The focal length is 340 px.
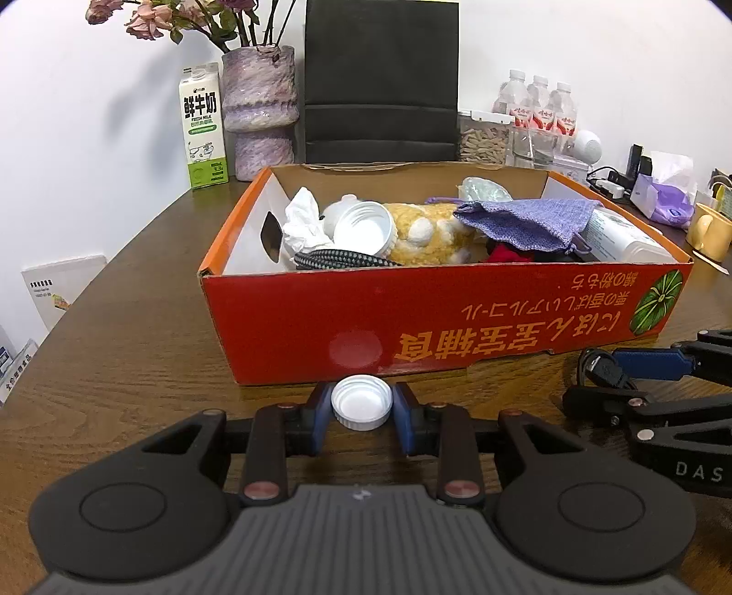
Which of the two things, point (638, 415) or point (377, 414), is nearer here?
point (638, 415)

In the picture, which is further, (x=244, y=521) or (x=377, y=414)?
(x=377, y=414)

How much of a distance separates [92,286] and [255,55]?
1.357 ft

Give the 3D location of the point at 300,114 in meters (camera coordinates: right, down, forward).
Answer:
(-0.113, -0.345, 0.539)

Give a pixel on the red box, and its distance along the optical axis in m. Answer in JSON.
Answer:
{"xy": [435, 315], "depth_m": 0.157}

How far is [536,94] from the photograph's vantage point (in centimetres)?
54.3

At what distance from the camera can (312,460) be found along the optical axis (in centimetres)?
14.5

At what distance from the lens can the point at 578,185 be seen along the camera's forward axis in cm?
30.2

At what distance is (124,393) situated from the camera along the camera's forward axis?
169 millimetres

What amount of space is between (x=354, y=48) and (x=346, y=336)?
509 mm

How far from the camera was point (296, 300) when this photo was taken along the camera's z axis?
0.469 feet

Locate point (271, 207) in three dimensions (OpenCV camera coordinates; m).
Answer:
(-0.077, -0.083, 0.272)

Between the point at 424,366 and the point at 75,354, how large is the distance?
0.847 feet

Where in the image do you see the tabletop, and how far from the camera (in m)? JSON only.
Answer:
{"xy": [115, 348], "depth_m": 0.202}

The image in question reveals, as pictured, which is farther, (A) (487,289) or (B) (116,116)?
(B) (116,116)

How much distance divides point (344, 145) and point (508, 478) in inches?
21.66

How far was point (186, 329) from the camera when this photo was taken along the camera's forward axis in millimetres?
221

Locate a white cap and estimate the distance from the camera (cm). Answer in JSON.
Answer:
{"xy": [362, 403], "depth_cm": 15.3}

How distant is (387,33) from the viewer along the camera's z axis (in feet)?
1.37

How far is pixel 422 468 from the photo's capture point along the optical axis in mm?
141
